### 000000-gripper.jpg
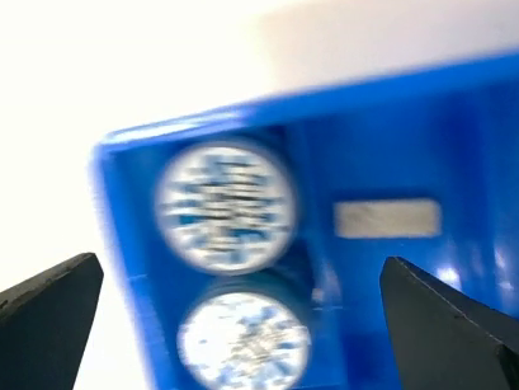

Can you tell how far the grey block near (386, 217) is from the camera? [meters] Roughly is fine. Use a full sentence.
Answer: The grey block near (386, 217) lies at roughly 0.28 m from the camera.
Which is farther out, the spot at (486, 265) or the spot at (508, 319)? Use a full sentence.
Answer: Out of the spot at (486, 265) and the spot at (508, 319), the one further from the camera is the spot at (486, 265).
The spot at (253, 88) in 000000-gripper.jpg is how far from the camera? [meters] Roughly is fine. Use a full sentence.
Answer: Relative to the camera, the spot at (253, 88) in 000000-gripper.jpg sits at a depth of 0.29 m.
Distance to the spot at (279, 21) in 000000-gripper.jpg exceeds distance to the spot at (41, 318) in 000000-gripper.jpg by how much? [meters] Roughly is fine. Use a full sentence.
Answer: The depth gap between the spot at (41, 318) in 000000-gripper.jpg and the farther spot at (279, 21) in 000000-gripper.jpg is 0.17 m.
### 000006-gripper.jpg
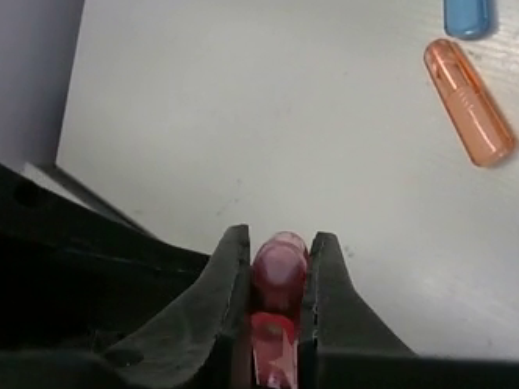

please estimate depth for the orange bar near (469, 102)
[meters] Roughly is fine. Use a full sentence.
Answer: The orange bar near (469, 102) lies at roughly 0.36 m from the camera.
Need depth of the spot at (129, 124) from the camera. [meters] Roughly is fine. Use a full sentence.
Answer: The spot at (129, 124) has a depth from the camera of 0.60 m.
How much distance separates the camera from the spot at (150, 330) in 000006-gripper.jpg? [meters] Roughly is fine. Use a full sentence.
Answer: The spot at (150, 330) in 000006-gripper.jpg has a depth from the camera of 0.09 m.
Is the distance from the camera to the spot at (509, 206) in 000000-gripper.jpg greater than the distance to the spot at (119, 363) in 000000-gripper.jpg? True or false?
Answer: false
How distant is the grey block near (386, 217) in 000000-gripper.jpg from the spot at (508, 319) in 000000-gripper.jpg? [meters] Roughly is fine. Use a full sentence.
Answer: distance from the spot at (508, 319) in 000000-gripper.jpg to the grey block near (386, 217) in 000000-gripper.jpg is roughly 0.18 m
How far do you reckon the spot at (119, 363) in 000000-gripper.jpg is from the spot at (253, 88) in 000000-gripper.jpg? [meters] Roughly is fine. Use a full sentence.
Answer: As the crow flies, the spot at (119, 363) in 000000-gripper.jpg to the spot at (253, 88) in 000000-gripper.jpg is 0.21 m.
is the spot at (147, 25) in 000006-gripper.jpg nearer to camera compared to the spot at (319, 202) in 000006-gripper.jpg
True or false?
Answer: false
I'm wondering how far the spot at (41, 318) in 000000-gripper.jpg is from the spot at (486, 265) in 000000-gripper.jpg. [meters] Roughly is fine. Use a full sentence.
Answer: The segment joining the spot at (486, 265) in 000000-gripper.jpg and the spot at (41, 318) in 000000-gripper.jpg has a length of 0.25 m.
